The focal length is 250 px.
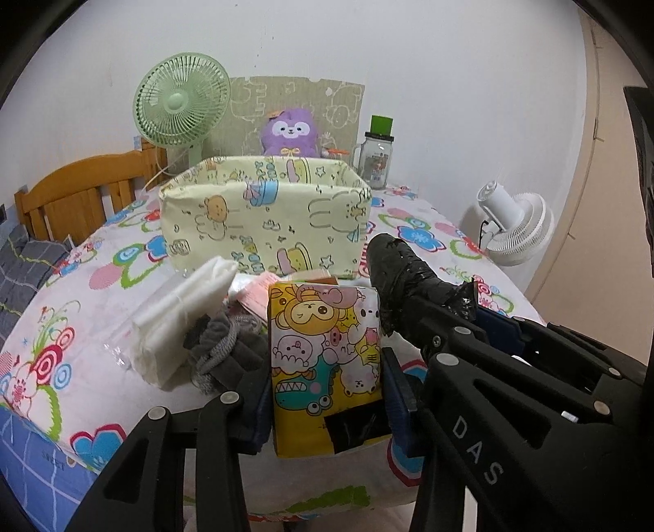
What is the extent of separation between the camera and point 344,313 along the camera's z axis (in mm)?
107

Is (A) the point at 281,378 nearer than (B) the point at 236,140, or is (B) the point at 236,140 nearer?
(A) the point at 281,378

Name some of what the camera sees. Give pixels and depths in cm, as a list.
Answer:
- cartoon-printed tissue pack (325, 360): 9.6 cm
- white tissue pack (180, 323): 12.0 cm
- pale yellow fabric bin (266, 213): 20.3 cm
- grey cloth (223, 348): 12.7 cm

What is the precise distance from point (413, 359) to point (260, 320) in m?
0.125

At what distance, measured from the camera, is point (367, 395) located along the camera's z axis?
0.096 meters

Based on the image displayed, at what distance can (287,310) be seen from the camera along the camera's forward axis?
10.2cm

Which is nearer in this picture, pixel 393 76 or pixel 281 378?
pixel 281 378

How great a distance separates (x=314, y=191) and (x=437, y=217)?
378 millimetres

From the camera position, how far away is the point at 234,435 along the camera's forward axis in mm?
61

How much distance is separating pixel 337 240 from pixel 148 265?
227 mm

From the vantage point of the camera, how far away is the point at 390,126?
496 millimetres

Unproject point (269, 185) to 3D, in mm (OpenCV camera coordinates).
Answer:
(-49, -81, 189)

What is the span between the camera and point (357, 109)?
1.875 ft

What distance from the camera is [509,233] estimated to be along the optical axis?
634mm

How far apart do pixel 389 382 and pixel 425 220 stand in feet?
1.415

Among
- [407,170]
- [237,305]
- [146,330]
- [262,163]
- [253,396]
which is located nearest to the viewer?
[253,396]

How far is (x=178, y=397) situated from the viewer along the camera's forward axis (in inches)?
5.38

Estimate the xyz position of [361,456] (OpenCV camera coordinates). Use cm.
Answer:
(1.9, 10.1, 12.4)
